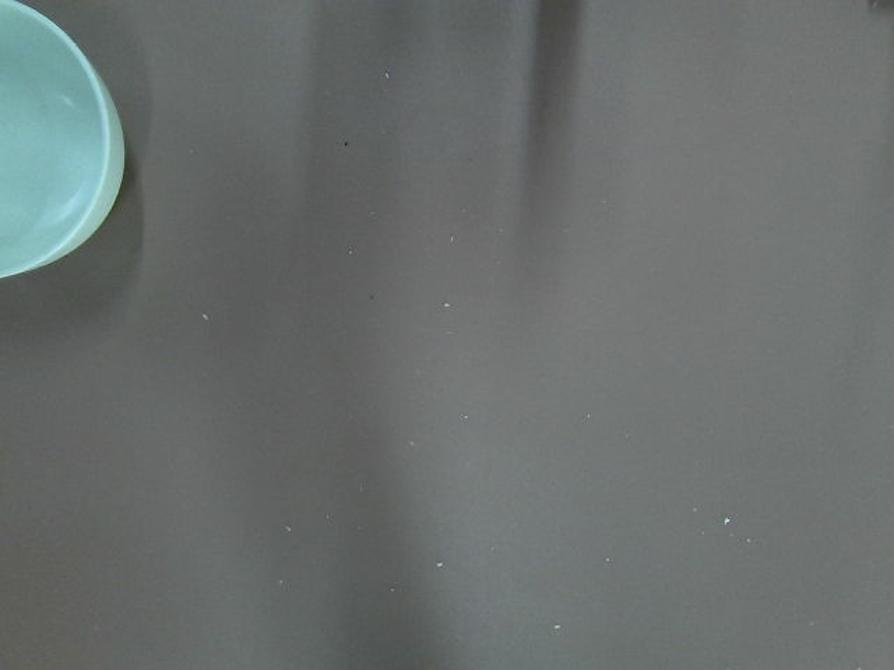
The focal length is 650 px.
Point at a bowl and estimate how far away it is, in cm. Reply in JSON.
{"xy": [60, 126], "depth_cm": 35.4}
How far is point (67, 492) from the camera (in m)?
0.37
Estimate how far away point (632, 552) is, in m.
0.37
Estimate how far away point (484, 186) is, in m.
0.36
